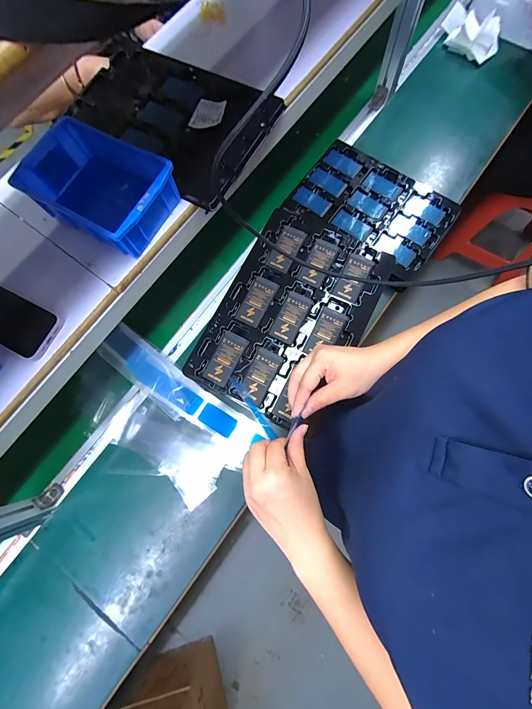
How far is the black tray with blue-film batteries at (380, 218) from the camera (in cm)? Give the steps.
Opposite edges: (313, 167), (434, 249)
True size ≈ 32.0 cm
Apparent size = √((434 − 313)² + (249 − 167)²) = 146 px
Focal length ≈ 290 px
Distance = focal length × true size ÷ apparent size = 290 × 32.0 ÷ 146 = 63.6 cm
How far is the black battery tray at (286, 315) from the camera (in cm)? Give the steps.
Opposite edges: (317, 216), (214, 393)
True size ≈ 32.9 cm
Apparent size = √((317 − 214)² + (393 − 216)²) = 205 px
Distance = focal length × true size ÷ apparent size = 290 × 32.9 ÷ 205 = 46.5 cm
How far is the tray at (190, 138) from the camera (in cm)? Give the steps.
Opposite edges: (111, 62), (247, 161)
True size ≈ 27.6 cm
Apparent size = √((247 − 111)² + (161 − 62)²) = 168 px
Distance = focal length × true size ÷ apparent size = 290 × 27.6 ÷ 168 = 47.6 cm
